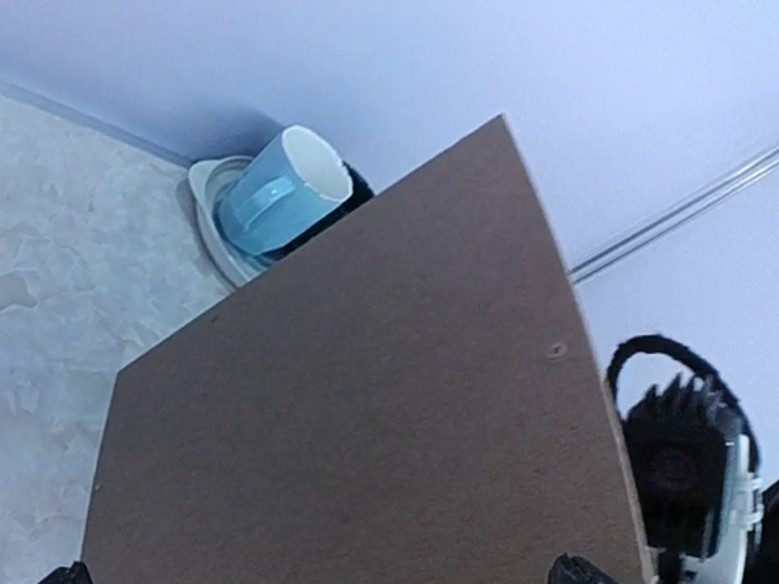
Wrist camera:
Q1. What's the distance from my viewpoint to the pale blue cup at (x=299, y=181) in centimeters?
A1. 42.8 centimeters.

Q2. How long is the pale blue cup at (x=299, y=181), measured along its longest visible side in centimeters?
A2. 12.6 centimeters.

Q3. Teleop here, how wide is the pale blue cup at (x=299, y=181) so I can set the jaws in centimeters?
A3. 7.6 centimeters.

